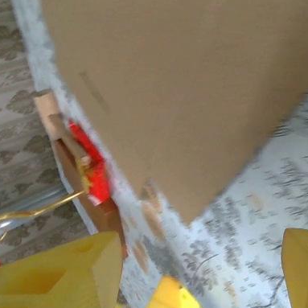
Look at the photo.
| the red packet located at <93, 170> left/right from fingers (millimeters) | 116 left |
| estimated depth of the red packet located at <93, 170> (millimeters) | 349 |
